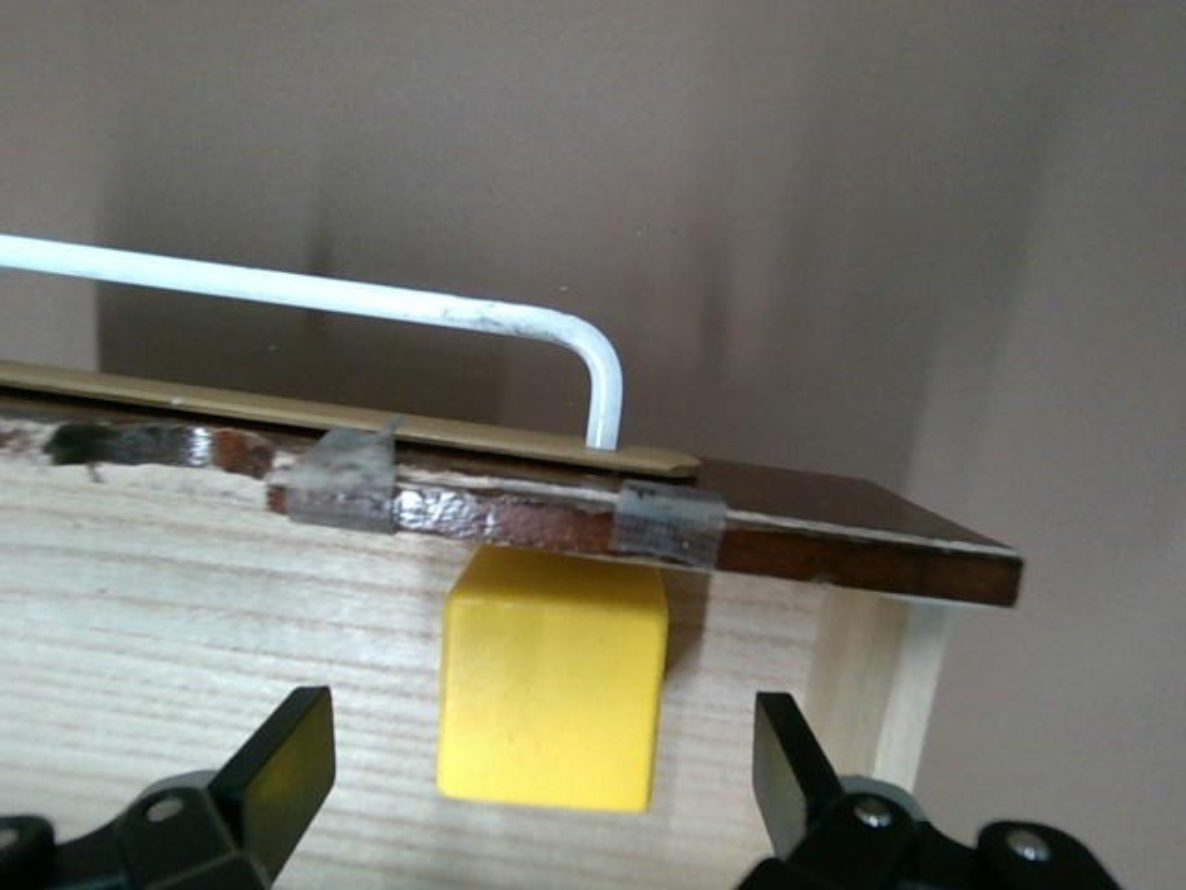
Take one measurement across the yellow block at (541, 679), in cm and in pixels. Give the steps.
Physical size: about 4.8 cm
Edge pixels: (441, 669), (660, 691)
Size in pixels = sqrt((660 - 441)^2 + (691 - 669)^2) = 220 px
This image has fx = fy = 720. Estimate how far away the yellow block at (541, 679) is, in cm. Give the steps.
Distance = focal length * physical size / size in pixels = 720 * 4.8 / 220 = 15.7 cm
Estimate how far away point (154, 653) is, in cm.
21.2
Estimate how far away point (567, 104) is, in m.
0.285
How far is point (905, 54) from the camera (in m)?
0.277
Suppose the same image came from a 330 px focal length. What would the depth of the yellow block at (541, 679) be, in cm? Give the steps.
Distance = focal length * physical size / size in pixels = 330 * 4.8 / 220 = 7.2 cm
